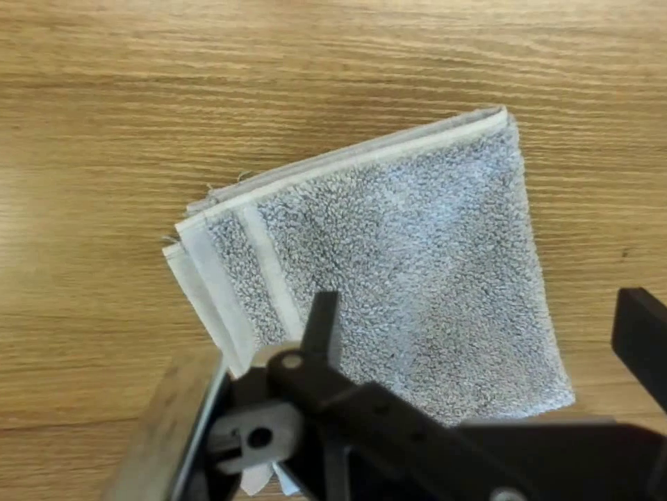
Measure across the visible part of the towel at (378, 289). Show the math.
Real size ≈ 17.8 cm
Endpoints: (205, 326), (536, 256)
Size in pixels = sqrt((536 - 205)^2 + (326 - 256)^2) = 338 px
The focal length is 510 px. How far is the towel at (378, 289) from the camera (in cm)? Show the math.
Depth = focal length * real size / size in pixels = 510 * 17.8 / 338 = 26.9 cm
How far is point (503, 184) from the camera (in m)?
0.246
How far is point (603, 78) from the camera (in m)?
0.259
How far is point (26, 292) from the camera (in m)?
0.261
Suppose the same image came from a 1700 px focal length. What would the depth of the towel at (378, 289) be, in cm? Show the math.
Depth = focal length * real size / size in pixels = 1700 * 17.8 / 338 = 89.5 cm
